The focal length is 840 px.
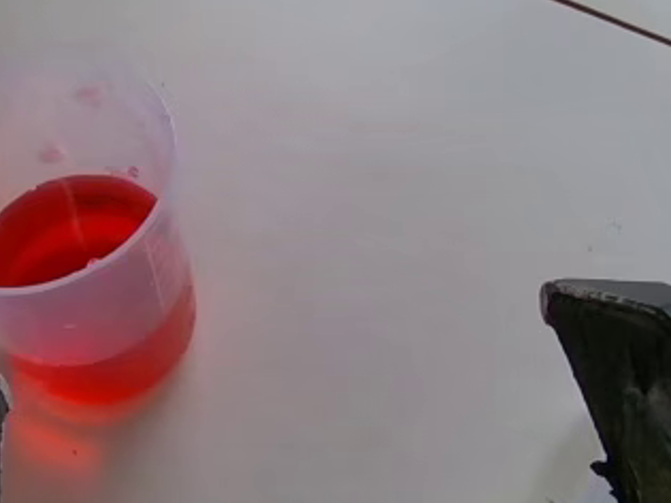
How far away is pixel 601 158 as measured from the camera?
0.337 metres

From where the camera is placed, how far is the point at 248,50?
1.136 ft

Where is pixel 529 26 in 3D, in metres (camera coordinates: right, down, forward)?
(0.078, -0.092, 0.370)

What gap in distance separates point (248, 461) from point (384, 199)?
0.365 ft

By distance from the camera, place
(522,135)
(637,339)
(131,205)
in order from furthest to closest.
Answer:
1. (522,135)
2. (131,205)
3. (637,339)

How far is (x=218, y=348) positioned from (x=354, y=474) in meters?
0.060

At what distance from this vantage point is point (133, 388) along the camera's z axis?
0.260 m

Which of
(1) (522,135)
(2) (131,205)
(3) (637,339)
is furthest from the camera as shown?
(1) (522,135)

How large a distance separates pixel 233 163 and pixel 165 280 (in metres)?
0.093

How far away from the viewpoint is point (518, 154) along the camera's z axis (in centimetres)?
33.5

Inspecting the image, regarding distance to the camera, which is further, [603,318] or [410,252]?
[410,252]

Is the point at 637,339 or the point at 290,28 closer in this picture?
the point at 637,339

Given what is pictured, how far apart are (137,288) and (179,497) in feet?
0.240

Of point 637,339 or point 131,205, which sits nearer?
point 637,339

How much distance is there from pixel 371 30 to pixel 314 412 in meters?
0.169

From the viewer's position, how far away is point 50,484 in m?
0.247

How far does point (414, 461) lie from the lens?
26.6 centimetres

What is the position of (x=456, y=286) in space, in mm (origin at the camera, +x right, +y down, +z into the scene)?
(41, 13, 301)

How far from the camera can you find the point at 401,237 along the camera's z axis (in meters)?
0.309

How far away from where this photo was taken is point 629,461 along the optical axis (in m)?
0.090

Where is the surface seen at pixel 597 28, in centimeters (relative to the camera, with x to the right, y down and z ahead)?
(10.5, -9.0, 37.2)

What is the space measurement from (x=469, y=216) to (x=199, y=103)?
11.1 centimetres

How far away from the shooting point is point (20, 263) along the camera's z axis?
0.240m
